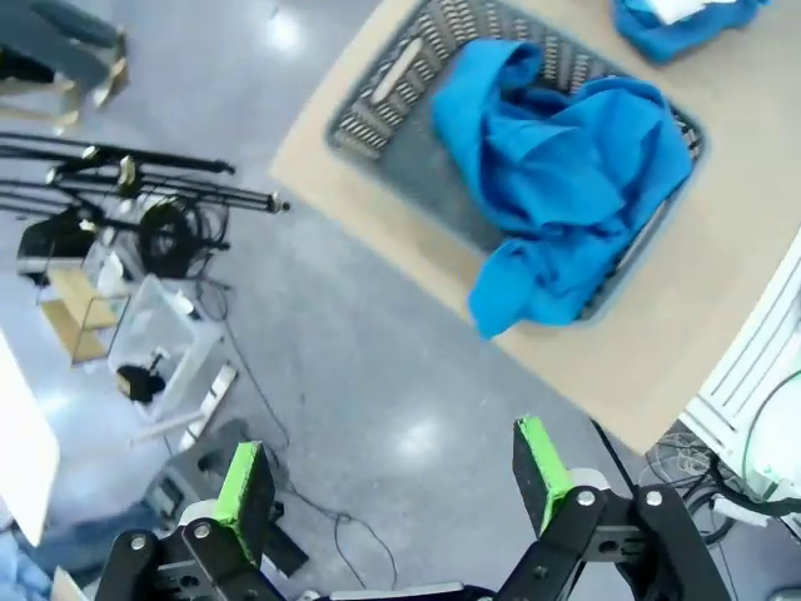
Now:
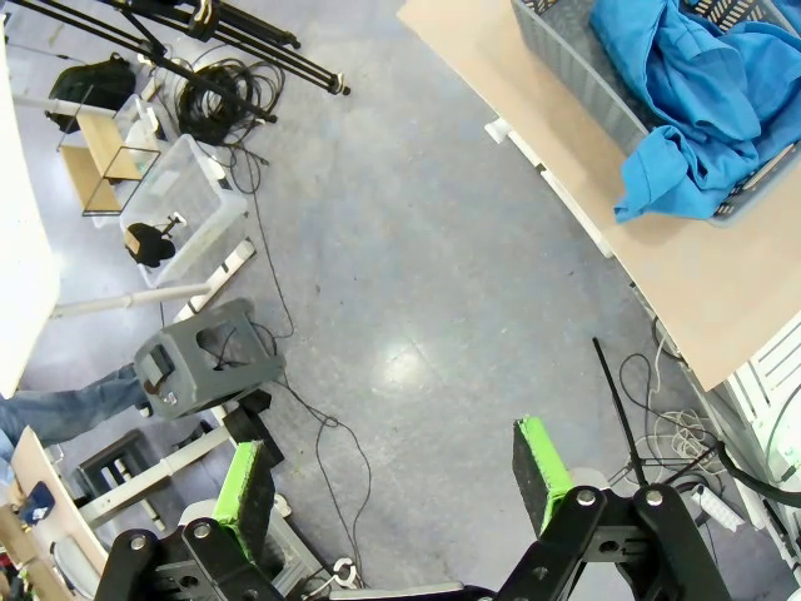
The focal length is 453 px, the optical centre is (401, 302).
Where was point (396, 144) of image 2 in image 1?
[342, 247]
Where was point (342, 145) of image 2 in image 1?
[293, 258]
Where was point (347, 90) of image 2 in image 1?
[286, 206]
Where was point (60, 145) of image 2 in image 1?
[38, 302]
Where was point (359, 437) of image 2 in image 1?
[374, 527]
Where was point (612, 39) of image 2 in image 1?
[454, 150]
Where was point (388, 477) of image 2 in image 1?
[410, 558]
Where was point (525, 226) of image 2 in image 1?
hidden
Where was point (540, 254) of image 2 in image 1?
hidden
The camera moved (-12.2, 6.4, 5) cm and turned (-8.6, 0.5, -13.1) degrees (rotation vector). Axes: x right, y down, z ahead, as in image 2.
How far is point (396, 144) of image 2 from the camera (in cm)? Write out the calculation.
In image 1: (342, 247)
Lens distortion: small
Without the rotation = (342, 247) rotated by (8.6, -0.5, 13.1) degrees = (358, 164)
Shift in x = 358 - 396 = -38 px
Pixels from centre = 358 - 401 = -43 px
Depth = (focal length * move right - pixels from centre * move ahead) / shift = (453 * (-12.2) - (-43) * 5) / (-38) = (-5526.6 - (-215)) / (-38) = -5311.6 / (-38) = 139.8 cm
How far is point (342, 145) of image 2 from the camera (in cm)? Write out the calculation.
In image 1: (293, 258)
Lens distortion: small
Without the rotation = (293, 258) rotated by (8.6, -0.5, 13.1) degrees = (307, 163)
Shift in x = 307 - 342 = -35 px
Pixels from centre = 307 - 401 = -94 px
Depth = (focal length * move right - pixels from centre * move ahead) / shift = (453 * (-12.2) - (-94) * 5) / (-35) = (-5526.6 - (-470)) / (-35) = -5056.6 / (-35) = 144.5 cm
